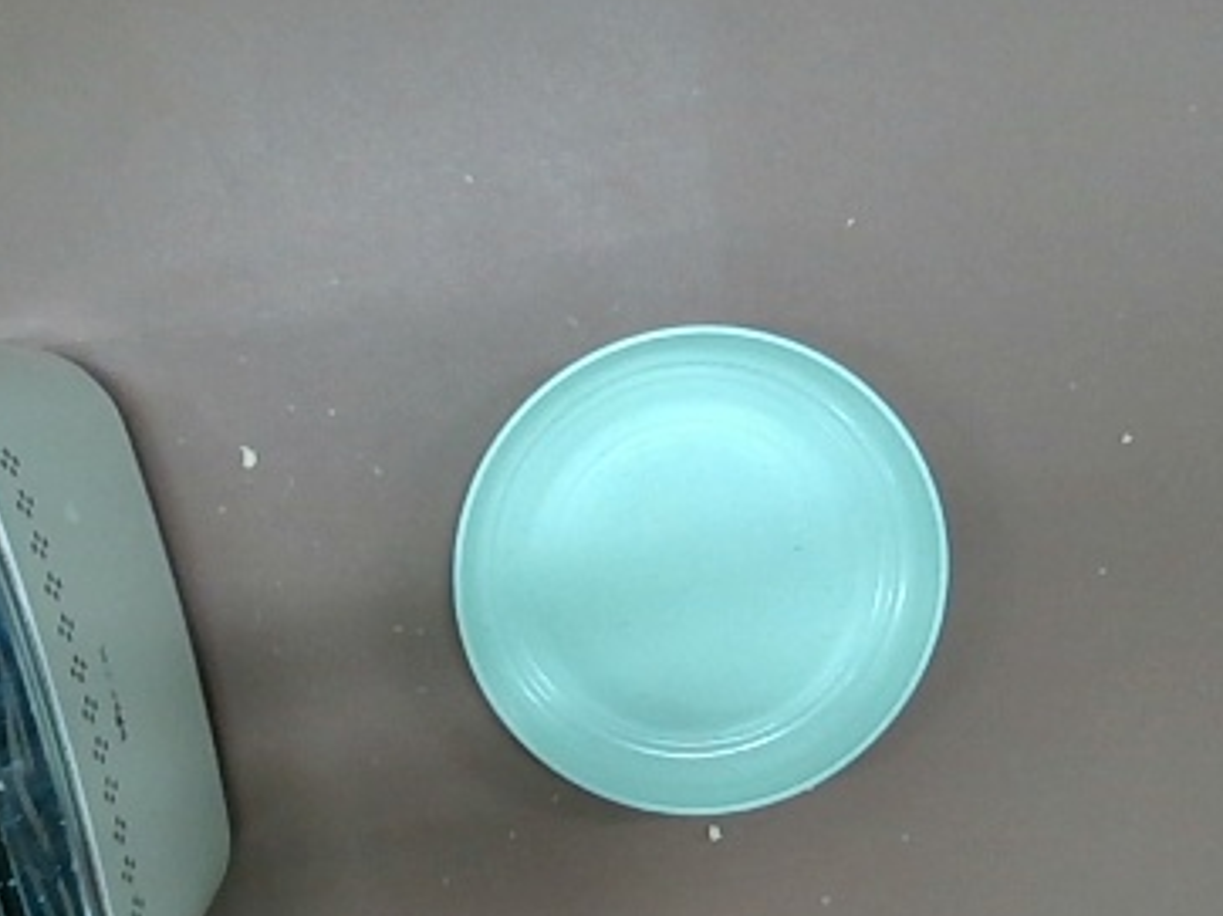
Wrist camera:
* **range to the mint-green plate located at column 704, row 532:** 542 mm
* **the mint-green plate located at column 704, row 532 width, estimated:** 200 mm
